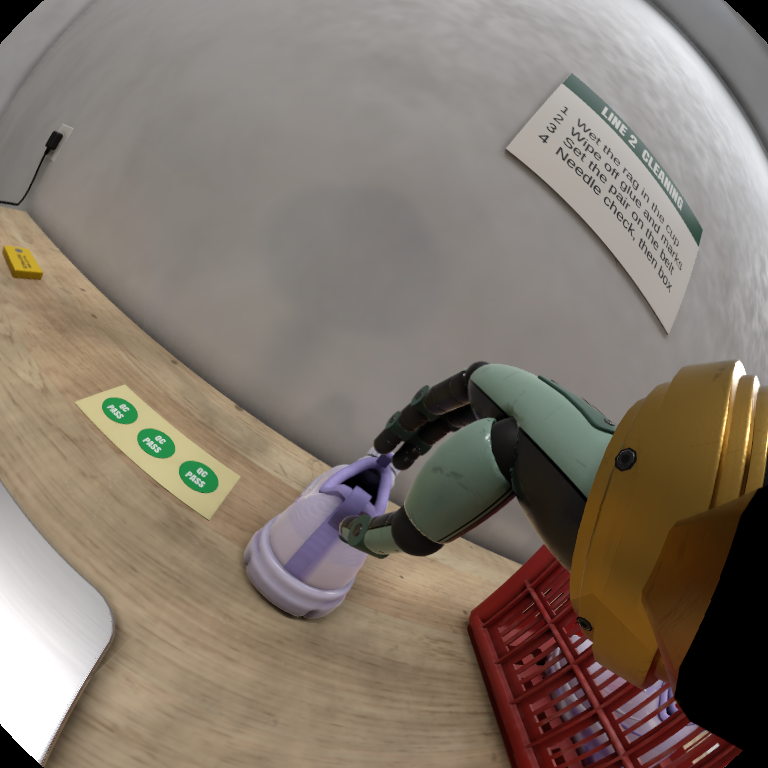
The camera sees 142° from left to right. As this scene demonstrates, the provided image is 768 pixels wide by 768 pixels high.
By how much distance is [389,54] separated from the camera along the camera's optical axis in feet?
0.897

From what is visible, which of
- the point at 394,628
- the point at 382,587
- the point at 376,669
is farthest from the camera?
the point at 382,587

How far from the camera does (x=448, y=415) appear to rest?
0.155 meters

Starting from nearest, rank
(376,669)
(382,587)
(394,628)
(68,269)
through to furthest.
(376,669) → (394,628) → (382,587) → (68,269)

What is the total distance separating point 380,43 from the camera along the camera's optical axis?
266mm

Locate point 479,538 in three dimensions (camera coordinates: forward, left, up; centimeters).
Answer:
(43.4, -15.2, -24.6)

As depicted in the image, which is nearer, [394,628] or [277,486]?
[394,628]

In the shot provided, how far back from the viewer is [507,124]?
1.011 feet

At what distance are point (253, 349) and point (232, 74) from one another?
45.3 cm

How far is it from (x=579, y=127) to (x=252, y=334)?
595 mm

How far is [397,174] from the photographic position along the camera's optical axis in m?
0.322

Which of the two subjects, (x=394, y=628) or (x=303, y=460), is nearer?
(x=394, y=628)

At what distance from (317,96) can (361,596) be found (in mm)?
578

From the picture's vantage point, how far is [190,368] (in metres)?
0.355

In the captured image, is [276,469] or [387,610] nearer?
[387,610]

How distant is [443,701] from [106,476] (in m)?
0.283

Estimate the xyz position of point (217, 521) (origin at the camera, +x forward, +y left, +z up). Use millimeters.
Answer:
(189, 122, -101)

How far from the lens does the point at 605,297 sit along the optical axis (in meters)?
0.367

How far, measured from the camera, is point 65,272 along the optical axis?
0.264m

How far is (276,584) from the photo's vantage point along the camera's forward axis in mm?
149

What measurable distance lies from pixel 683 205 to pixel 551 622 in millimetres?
736

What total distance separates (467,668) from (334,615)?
13.0 cm

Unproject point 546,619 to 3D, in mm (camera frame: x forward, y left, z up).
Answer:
(164, -124, -179)
